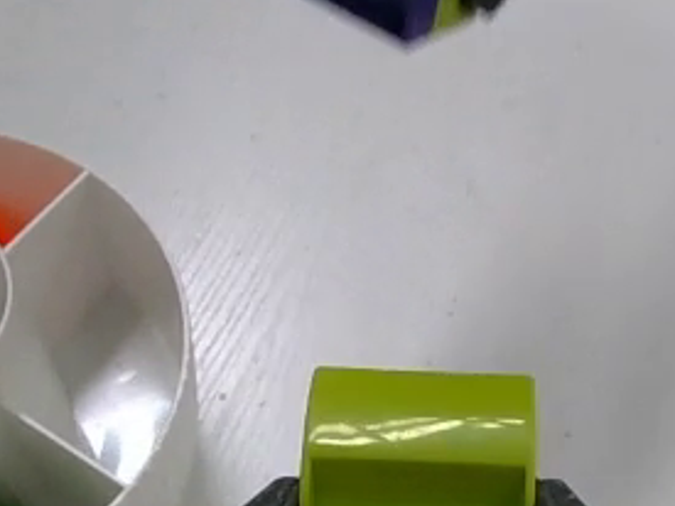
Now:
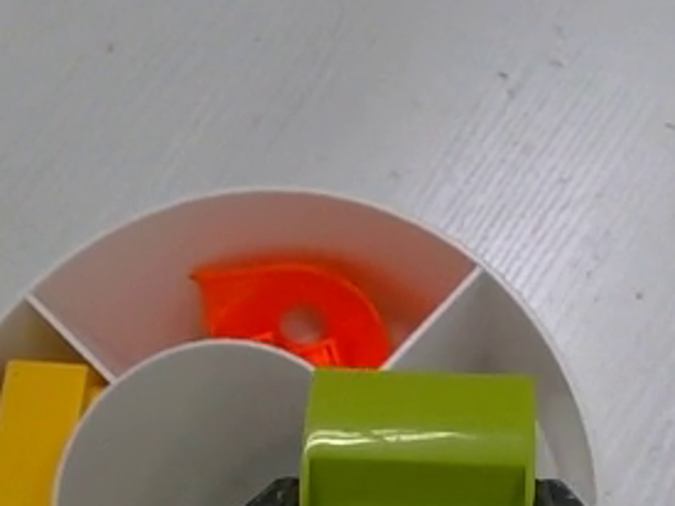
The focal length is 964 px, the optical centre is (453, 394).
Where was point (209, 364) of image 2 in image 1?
out of view
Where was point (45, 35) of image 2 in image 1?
out of view
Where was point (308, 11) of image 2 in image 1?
out of view
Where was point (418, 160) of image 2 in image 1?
hidden
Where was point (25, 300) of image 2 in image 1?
out of view
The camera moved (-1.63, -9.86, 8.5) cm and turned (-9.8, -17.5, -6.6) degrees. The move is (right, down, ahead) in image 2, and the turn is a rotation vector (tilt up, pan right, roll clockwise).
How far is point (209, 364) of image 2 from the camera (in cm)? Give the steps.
In image 1: out of view, so can't triangulate
Estimated depth ≈ 18.8 cm
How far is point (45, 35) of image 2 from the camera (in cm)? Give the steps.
In image 1: out of view, so can't triangulate
Estimated depth ≈ 34.1 cm
